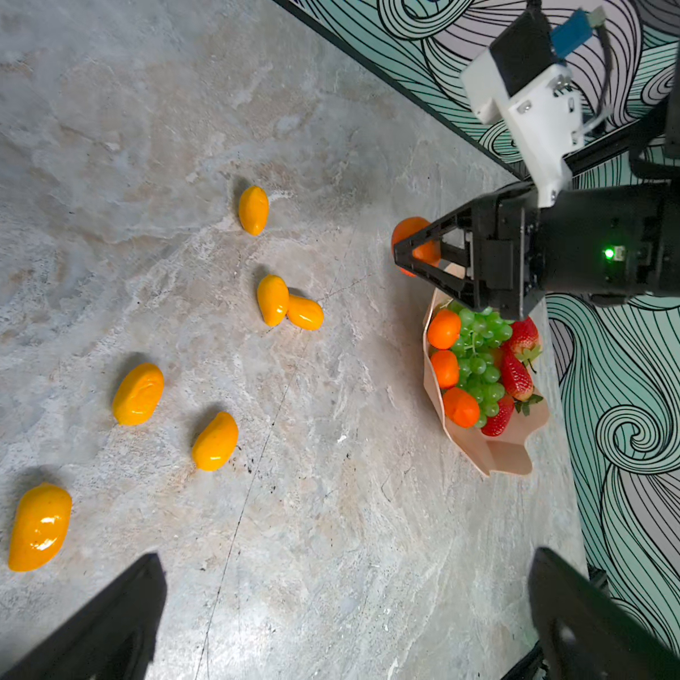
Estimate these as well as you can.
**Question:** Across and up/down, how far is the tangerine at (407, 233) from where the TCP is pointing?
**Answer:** The move is 4.5 cm to the right and 2.9 cm up.

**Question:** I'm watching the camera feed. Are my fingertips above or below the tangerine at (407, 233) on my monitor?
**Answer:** In the image, the fingertips are below the tangerine at (407, 233).

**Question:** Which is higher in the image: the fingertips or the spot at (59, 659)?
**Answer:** The fingertips are higher in the image.

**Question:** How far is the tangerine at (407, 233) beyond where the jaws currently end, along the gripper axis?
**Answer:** 23.3 cm in the pointing direction.

